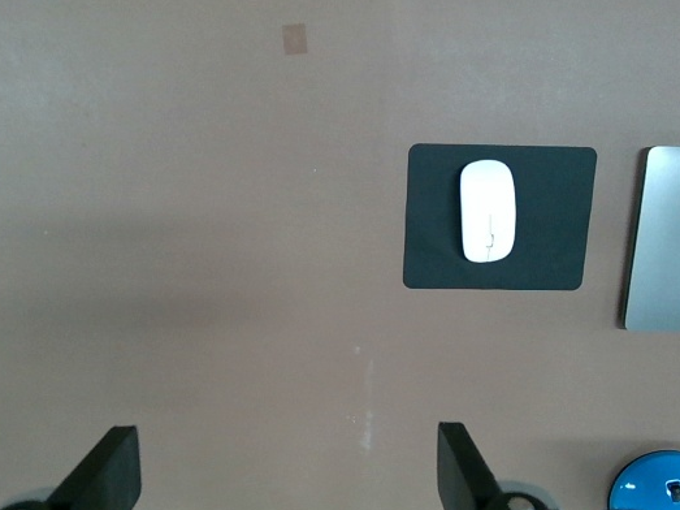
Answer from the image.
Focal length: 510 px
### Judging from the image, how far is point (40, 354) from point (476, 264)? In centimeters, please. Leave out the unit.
51.8

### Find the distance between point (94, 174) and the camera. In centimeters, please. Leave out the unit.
53.6

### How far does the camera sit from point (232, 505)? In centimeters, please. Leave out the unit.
63.6

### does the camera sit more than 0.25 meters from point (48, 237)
yes

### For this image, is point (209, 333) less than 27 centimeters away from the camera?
no

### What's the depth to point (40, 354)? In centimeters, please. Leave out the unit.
58.0

